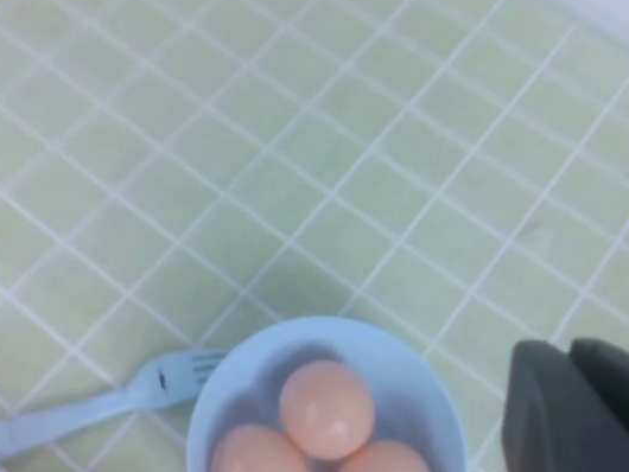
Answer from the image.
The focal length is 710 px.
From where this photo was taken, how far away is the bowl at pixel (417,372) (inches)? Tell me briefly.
Along the camera's viewing axis, the bowl at pixel (417,372) is 13.2 in out.
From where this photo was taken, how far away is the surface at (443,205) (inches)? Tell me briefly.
Along the camera's viewing axis, the surface at (443,205) is 17.0 in out.
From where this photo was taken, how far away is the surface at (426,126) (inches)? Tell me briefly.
Along the camera's viewing axis, the surface at (426,126) is 18.0 in out.
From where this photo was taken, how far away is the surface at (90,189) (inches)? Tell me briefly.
Along the camera's viewing axis, the surface at (90,189) is 16.6 in out.
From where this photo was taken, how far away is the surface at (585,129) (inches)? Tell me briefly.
Along the camera's viewing axis, the surface at (585,129) is 18.3 in out.
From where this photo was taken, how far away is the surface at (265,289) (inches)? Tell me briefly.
Along the camera's viewing axis, the surface at (265,289) is 15.6 in out.
